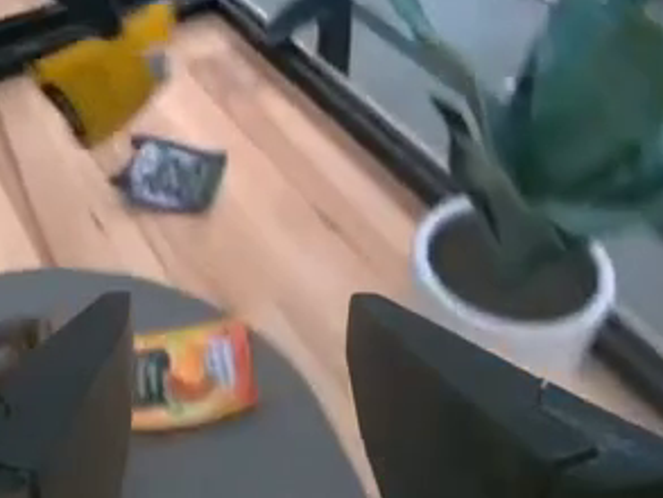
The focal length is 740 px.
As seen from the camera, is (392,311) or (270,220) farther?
(270,220)

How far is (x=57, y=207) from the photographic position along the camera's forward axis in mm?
497

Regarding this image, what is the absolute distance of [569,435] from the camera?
2.82 inches

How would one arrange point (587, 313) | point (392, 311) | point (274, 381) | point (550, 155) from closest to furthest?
point (392, 311), point (550, 155), point (587, 313), point (274, 381)

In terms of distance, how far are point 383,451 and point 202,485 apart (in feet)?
0.965

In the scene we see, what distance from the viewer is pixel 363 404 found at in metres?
0.105

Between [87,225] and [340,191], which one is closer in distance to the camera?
[87,225]

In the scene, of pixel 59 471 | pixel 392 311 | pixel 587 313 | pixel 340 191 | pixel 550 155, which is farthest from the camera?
pixel 340 191

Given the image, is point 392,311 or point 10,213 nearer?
point 392,311

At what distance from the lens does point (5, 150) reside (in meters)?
0.533

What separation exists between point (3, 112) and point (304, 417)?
36.5cm

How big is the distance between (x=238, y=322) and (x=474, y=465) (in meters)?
0.364

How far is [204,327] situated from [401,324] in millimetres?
344

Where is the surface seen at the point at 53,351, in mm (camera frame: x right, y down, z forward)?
(-31, 12, 78)

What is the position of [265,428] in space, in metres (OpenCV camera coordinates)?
(-0.036, 0.094, 0.394)

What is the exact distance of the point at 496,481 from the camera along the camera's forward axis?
74mm

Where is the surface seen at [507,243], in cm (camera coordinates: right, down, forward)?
(7.8, -0.3, 36.1)

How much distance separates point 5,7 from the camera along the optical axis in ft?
2.218

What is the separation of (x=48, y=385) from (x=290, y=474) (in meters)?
0.324

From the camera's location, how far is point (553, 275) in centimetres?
39.1

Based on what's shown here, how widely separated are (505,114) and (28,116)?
40.3cm

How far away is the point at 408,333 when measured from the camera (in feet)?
0.308

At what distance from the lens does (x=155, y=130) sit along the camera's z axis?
0.562 metres
